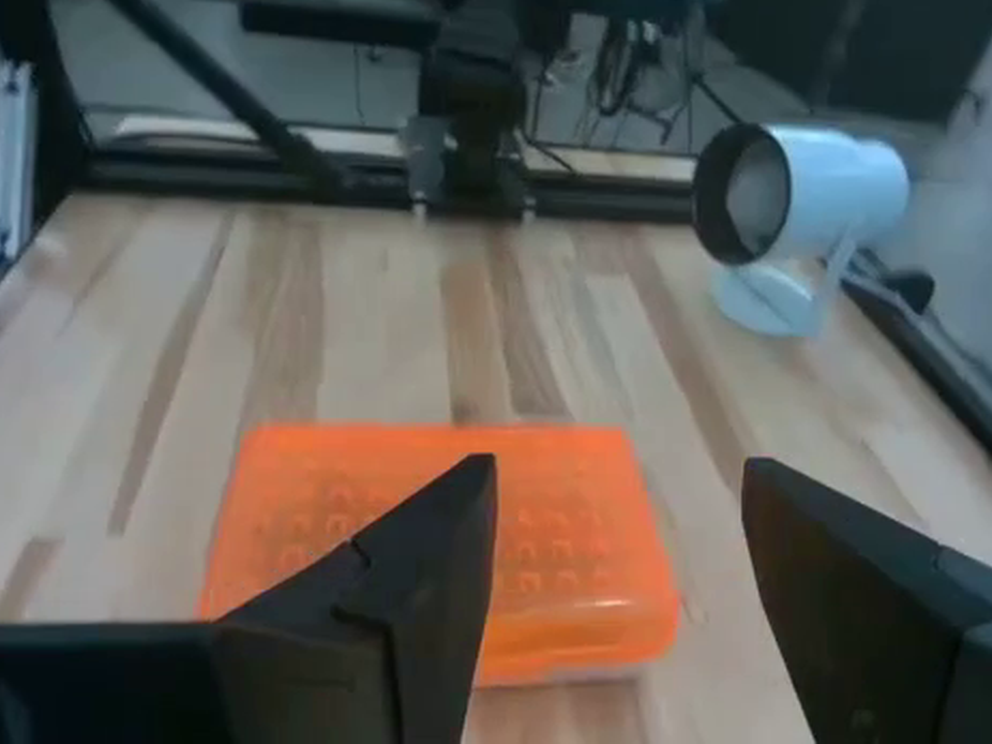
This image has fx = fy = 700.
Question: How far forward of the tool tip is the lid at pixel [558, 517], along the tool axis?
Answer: ~19.3 cm

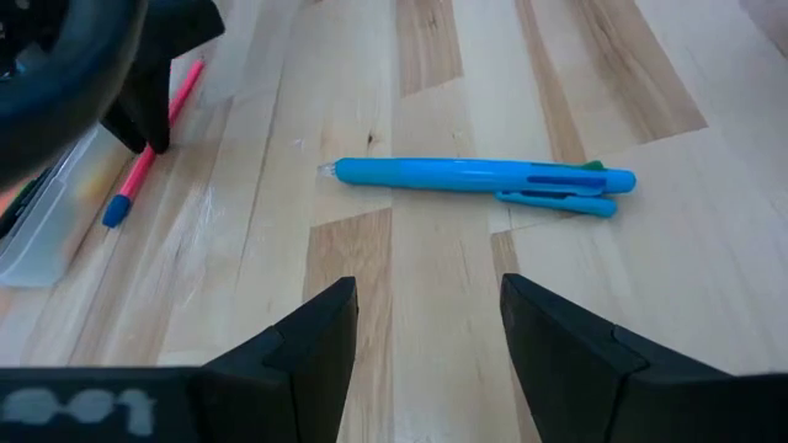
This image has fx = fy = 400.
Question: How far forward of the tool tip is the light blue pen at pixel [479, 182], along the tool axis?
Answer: ~6.7 cm

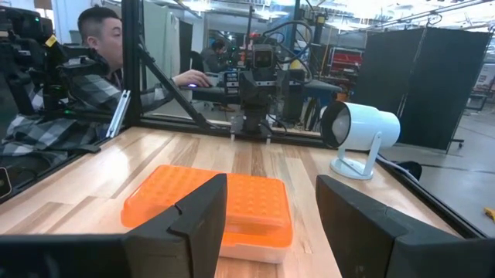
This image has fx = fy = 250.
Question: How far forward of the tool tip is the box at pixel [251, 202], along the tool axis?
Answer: ~18.1 cm

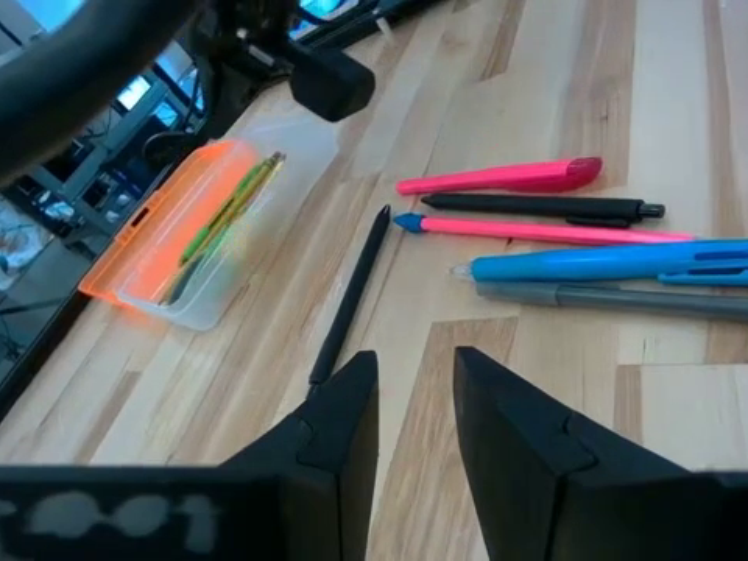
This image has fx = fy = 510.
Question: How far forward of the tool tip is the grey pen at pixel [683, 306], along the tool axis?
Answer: ~7.7 cm

